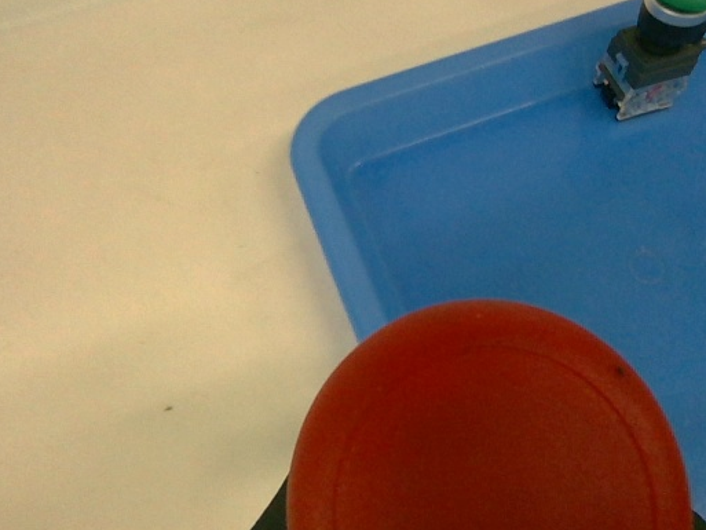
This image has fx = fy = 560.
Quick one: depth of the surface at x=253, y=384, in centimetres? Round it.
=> Estimated at 24 centimetres.
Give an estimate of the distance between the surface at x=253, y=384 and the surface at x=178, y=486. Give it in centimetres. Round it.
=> Around 5 centimetres.
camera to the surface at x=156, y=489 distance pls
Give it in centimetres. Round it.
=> It's roughly 23 centimetres from the lens.
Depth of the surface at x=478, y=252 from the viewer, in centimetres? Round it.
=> It's 25 centimetres away.
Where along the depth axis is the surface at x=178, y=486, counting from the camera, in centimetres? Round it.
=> About 23 centimetres from the camera.
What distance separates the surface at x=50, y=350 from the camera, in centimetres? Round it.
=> Roughly 26 centimetres from the viewpoint.
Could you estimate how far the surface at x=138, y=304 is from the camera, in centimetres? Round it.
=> 26 centimetres, roughly.
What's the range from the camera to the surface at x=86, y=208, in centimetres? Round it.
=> I'd say 29 centimetres.
